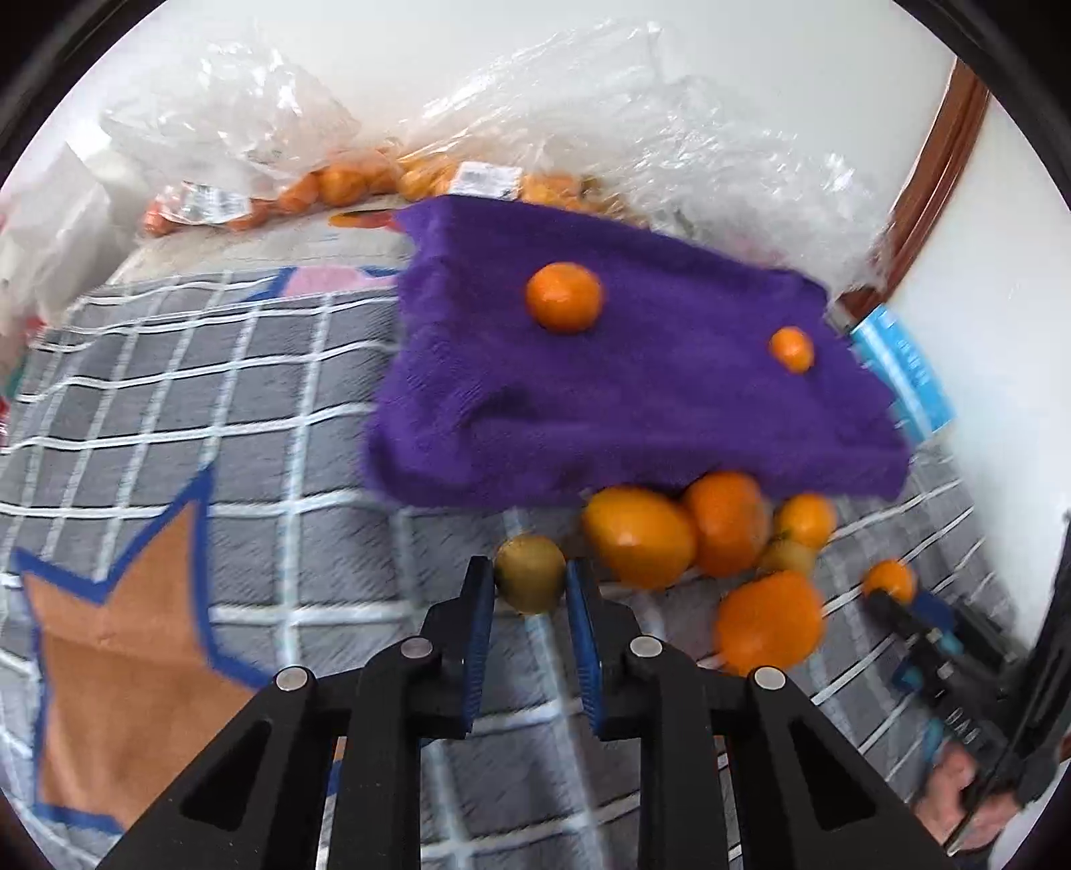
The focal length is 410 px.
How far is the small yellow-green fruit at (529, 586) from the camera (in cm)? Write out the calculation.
Physical size ≈ 2.5 cm
Endpoints: (529, 534), (529, 615)
Apparent size = 615 - 534 = 81 px
Depth = focal length × physical size / apparent size = 410 × 2.5 / 81 = 12.7 cm
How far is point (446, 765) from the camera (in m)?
0.093
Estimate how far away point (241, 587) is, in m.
0.105
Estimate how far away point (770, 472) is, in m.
0.161
